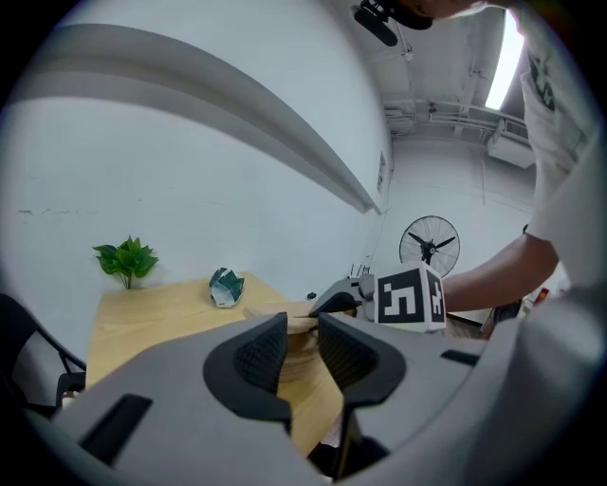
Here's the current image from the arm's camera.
The camera is separated from the spot at pixel (x=211, y=351) by 5 cm.
For the spot at pixel (x=261, y=360) versus the spot at pixel (x=347, y=238), closer to the camera is the spot at pixel (x=261, y=360).
The estimated depth of the spot at pixel (x=379, y=155) from the camera is 165 cm.
The image puts the spot at pixel (x=406, y=288) at a depth of 12 cm.
The segment joining the spot at pixel (x=382, y=173) and the spot at pixel (x=259, y=236) has a length of 222 cm.
The camera sees the spot at pixel (x=259, y=236) at a depth of 71 cm.
The camera sees the spot at pixel (x=382, y=173) at a depth of 197 cm.
